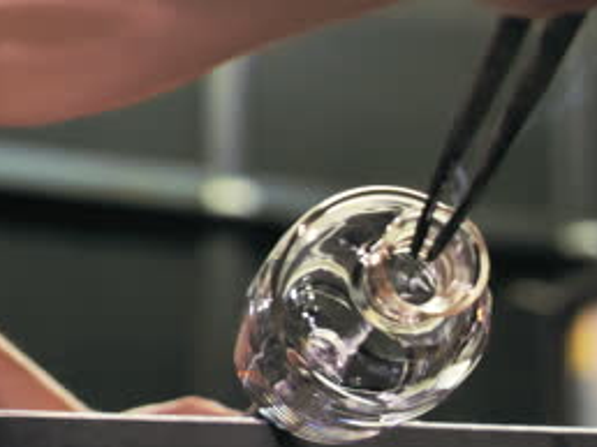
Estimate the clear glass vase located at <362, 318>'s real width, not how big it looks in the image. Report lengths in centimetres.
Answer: Somewhere near 9.6 cm.
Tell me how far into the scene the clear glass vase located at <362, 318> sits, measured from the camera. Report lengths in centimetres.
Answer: Around 86.1 cm.
